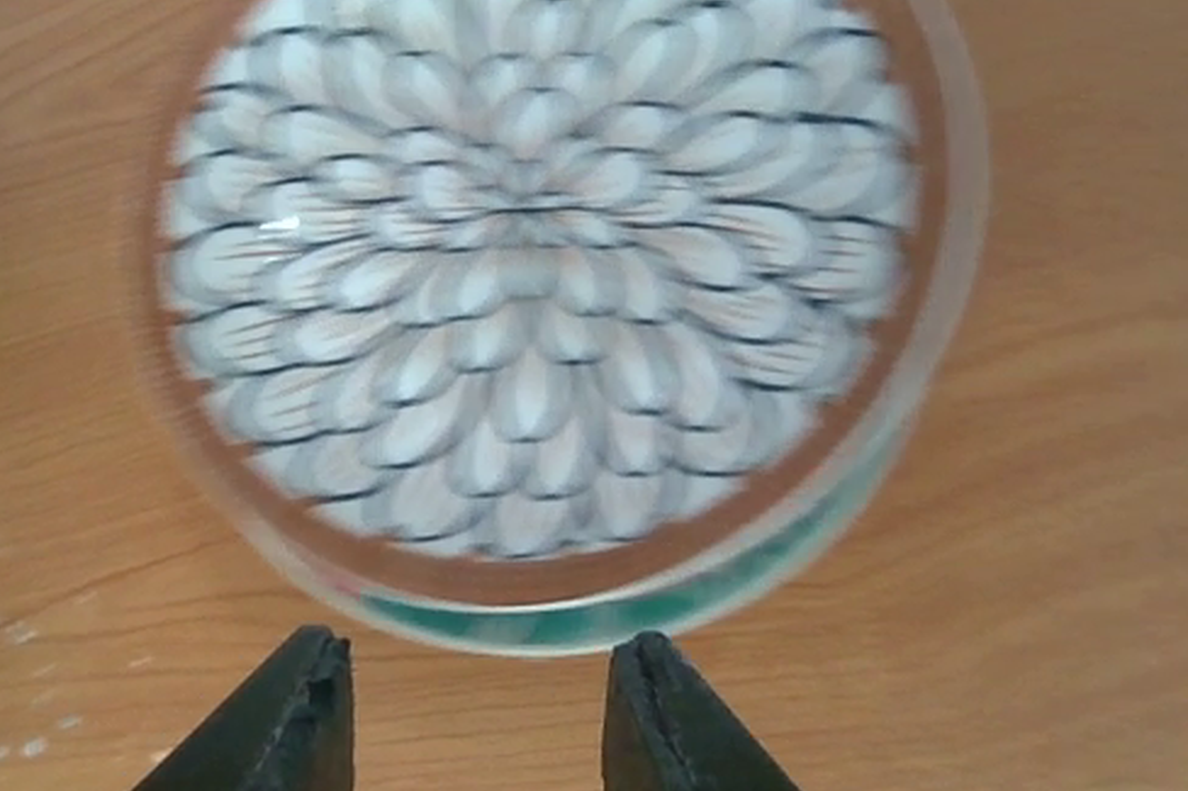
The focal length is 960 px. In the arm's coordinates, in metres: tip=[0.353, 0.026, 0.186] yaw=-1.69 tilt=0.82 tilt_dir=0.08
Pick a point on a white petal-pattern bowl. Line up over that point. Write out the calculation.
White petal-pattern bowl: pixel (566, 208)
Spot straight below the gripper: (635, 660)
Error right in the image ≈ -0.009 m
Error up in the image ≈ 0.115 m
Image right, in the arm's axes = (cos(yaw), sin(yaw)) = (cos(-1.69), sin(-1.69)) = (-0.119, -0.993)
Image up, in the arm's axes = (-sin(yaw), cos(yaw)) = (0.993, -0.119)
Move = error right × image right + error up × image up = -0.009 × (-0.119, -0.993) + 0.115 × (0.993, -0.119) = (0.115, -0.005) m
New position = tip + move = (0.353, 0.026) + (0.115, -0.005) = (0.468, 0.021) m
Distance to move = √(0.115² + (-0.005)²) = 0.115 m
Already lined up (within 0.02 m)? 0.115 ≥ 0.02, so no
